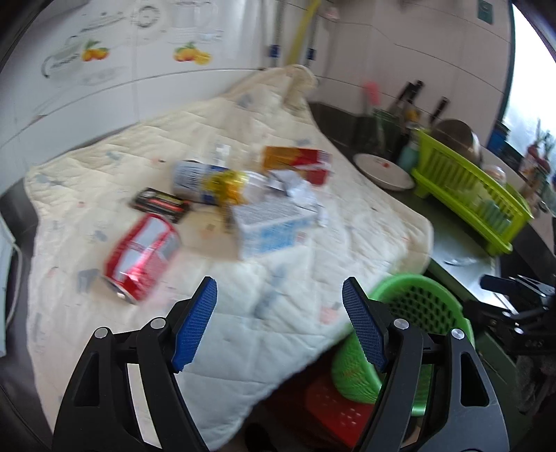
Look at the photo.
Not the pixel distance, the real one: how far is the point at column 334, row 255 from the point at column 205, row 271 (centimetres)?

about 18.8 cm

Can you tell how much farther the camera is from the point at column 446, row 115 than from the point at column 160, row 151 (centimetres)?

about 12.4 cm

How much farther than the point at column 218, row 375 is the point at column 213, row 266 from the camera (centimetres)?

about 10.0 cm

